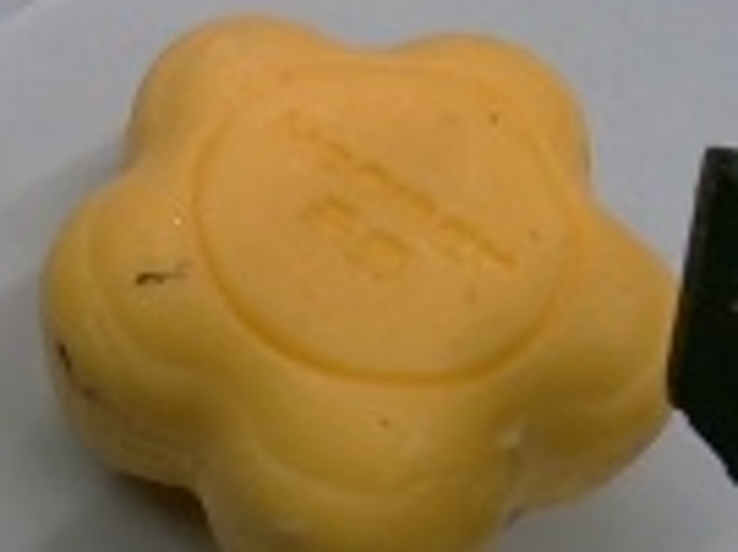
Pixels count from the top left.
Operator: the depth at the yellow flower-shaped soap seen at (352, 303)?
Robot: 0.113 meters.
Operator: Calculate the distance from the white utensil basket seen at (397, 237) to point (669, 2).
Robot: I can't find the white utensil basket in this picture.
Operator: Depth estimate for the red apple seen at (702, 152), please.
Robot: I'd need a view that shows the red apple, and this one doesn't.
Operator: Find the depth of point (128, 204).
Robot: 0.115 meters.
